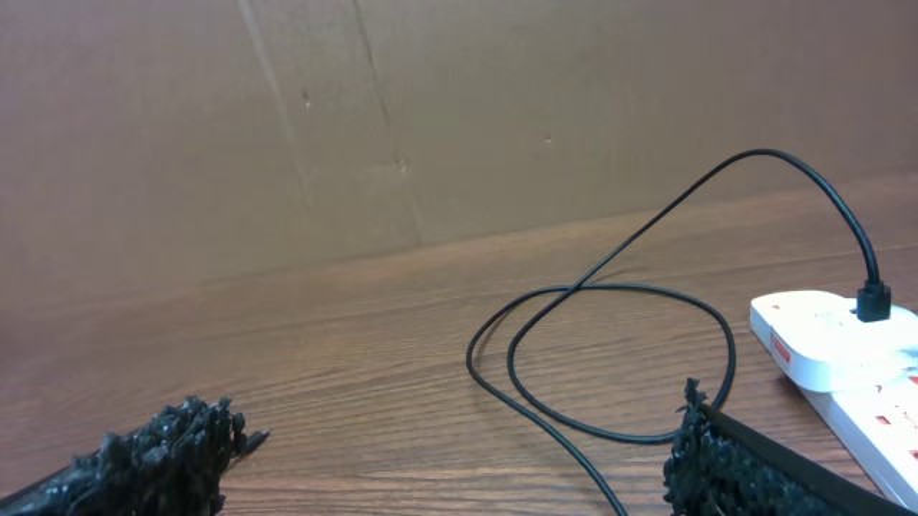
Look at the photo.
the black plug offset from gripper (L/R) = 23.1 centimetres to the right
